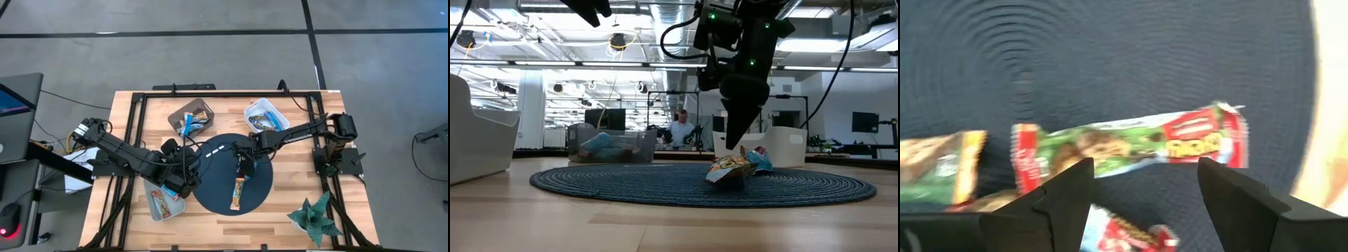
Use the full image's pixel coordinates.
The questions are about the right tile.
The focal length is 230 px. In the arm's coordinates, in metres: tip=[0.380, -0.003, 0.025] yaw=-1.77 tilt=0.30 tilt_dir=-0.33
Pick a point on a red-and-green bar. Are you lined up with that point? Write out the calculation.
Red-and-green bar: at (1131, 146)
Where the gripper would land: (1142, 158)
Gap right in the picture ≈ -0.006 m
Gap up in the picture ≈ 0.007 m
Picture right, in the arm's axes = (cos(yaw), sin(yaw)) = (cos(-1.77), sin(-1.77)) = (-0.198, -0.980)
Picture up, in the arm's axes = (-sin(yaw), cos(yaw)) = (0.980, -0.198)
Move = gap right * picture right + gap up * picture up = -0.006 * (-0.198, -0.980) + 0.007 * (0.980, -0.198) = (0.008, 0.004) m
Target = tip + move = (0.380, -0.003) + (0.008, 0.004) = (0.388, 0.001) m
Distance to move = sqrt(0.008^2 + 0.004^2) = 0.009 m
Lined up (within 0.02 m)? 0.009 < 0.02, so yes
